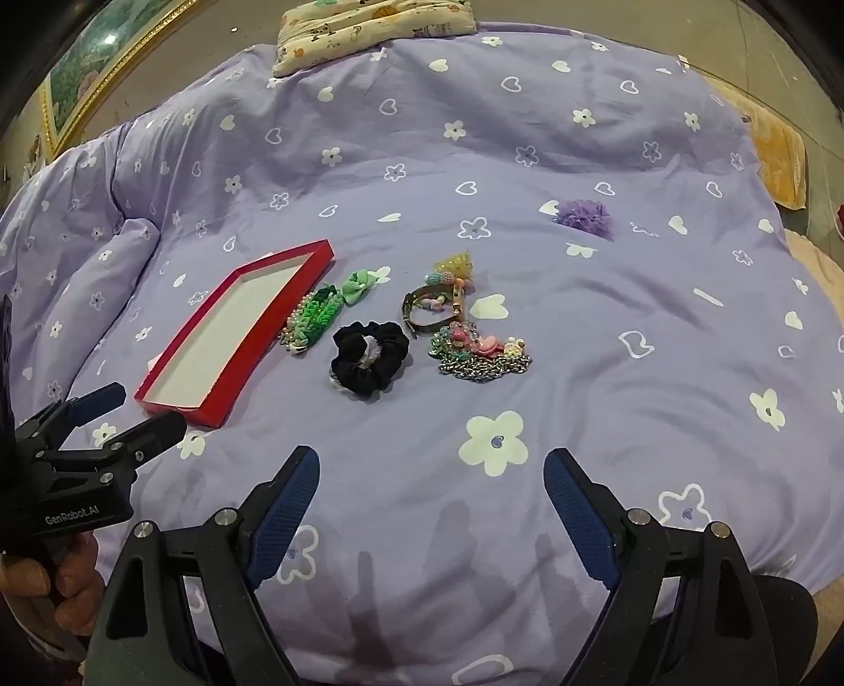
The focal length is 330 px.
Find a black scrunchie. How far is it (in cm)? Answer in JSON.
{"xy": [362, 379], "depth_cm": 22.8}
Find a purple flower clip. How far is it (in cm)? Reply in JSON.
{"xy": [584, 215], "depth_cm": 34.5}
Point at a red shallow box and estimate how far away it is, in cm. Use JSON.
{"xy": [200, 372], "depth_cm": 32.5}
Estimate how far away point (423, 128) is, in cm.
49.7
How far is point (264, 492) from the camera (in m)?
0.082
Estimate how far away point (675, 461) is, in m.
0.153
